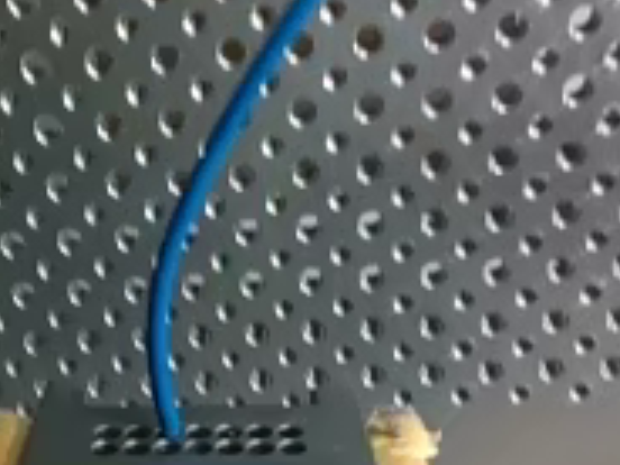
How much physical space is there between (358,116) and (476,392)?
113mm

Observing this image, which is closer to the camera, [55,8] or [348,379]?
[55,8]

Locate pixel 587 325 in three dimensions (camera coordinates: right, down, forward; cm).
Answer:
(9.2, 3.1, 35.3)

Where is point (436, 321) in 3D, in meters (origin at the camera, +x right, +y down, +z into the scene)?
(0.043, 0.031, 0.353)

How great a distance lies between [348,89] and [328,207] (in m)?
0.040

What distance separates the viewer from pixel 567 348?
35.7 centimetres

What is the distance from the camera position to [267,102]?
31.1 centimetres

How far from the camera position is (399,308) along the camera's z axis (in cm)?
35.0

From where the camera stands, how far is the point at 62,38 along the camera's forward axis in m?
0.298

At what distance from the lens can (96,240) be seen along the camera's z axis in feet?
1.090

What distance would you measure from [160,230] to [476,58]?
0.111 meters

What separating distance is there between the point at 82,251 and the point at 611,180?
0.556 feet

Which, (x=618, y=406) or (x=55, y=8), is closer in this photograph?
(x=55, y=8)

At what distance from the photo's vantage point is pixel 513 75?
0.310 metres

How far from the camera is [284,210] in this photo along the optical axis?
12.95 inches

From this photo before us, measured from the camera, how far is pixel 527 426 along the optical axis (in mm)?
372

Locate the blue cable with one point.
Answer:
(213, 156)
